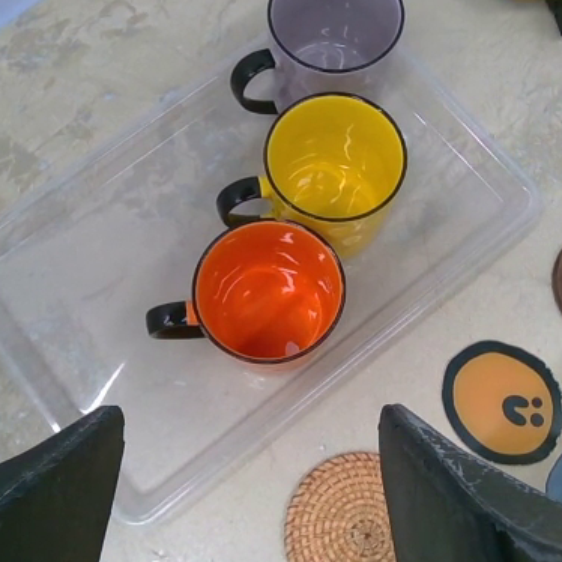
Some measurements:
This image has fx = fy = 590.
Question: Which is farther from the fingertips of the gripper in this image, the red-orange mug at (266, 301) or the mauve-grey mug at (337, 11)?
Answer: the mauve-grey mug

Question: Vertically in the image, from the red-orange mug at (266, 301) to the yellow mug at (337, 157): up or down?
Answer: up

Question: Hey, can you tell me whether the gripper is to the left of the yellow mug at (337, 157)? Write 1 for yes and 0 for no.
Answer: 1

